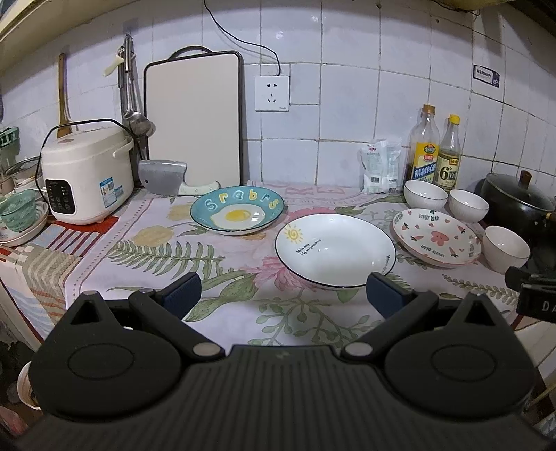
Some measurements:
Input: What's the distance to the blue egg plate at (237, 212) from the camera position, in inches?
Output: 23.1 in
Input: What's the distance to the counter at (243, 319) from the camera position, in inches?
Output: 13.1 in
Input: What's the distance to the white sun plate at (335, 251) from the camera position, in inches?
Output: 18.1 in
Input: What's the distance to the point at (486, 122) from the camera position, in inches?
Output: 23.1 in
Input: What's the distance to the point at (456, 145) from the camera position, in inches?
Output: 23.4 in
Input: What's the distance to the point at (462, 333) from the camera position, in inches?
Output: 2.2 in
